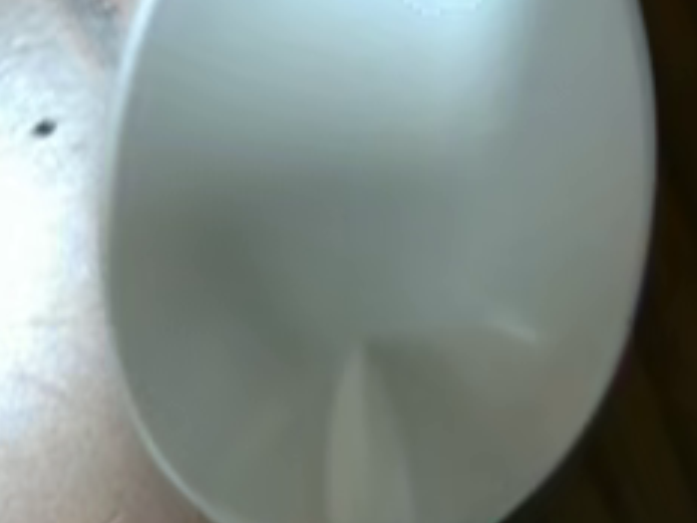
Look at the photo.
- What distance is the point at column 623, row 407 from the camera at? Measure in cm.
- It's about 8.6 centimeters away.
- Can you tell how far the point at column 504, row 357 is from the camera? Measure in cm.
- 8.2 centimeters from the camera.
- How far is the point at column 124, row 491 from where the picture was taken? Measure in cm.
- Close to 9.0 centimeters.
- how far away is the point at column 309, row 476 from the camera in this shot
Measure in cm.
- About 8.5 centimeters.
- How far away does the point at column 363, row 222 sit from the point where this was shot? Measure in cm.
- Depth: 7.7 centimeters.
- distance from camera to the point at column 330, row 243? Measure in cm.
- About 7.8 centimeters.
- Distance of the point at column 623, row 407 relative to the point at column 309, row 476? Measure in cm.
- Looks like 2.8 centimeters.
